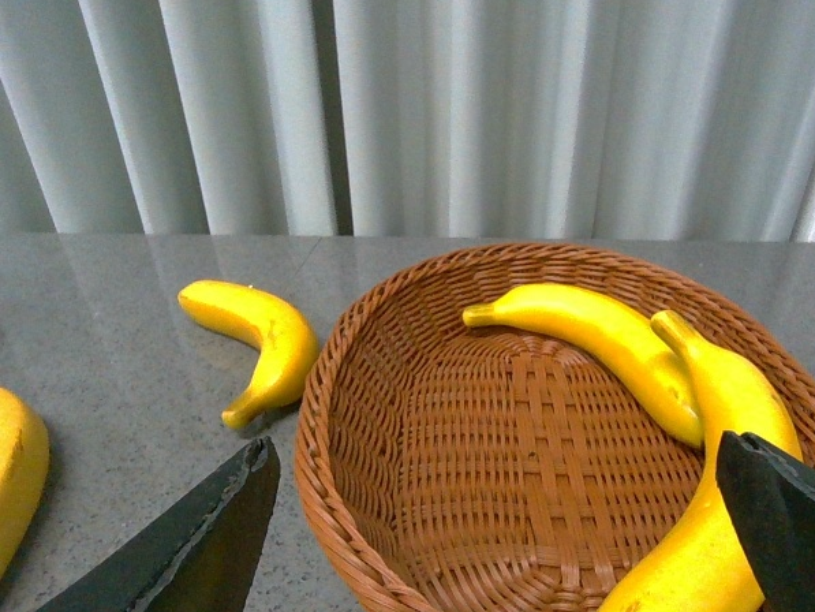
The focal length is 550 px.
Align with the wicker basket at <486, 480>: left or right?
right

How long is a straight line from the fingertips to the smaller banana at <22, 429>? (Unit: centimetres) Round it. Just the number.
30

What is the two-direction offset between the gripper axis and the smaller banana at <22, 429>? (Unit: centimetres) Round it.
23 left, 12 down

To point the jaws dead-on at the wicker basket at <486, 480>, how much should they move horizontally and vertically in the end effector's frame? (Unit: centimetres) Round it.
2 right, 15 down

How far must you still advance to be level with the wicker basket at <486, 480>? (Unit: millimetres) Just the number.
135

